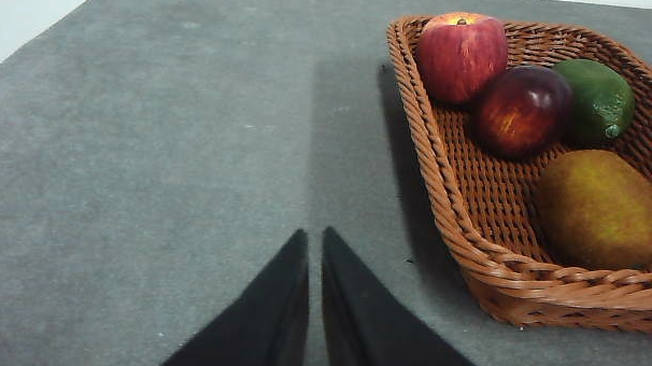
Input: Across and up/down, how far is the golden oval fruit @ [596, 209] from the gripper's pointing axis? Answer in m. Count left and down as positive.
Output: -0.141, 0.056
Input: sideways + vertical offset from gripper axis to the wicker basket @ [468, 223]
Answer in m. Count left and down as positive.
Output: -0.064, 0.041
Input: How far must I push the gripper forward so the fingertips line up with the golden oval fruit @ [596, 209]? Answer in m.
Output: 0.113
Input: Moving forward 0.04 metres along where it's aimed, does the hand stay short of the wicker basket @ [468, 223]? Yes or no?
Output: yes
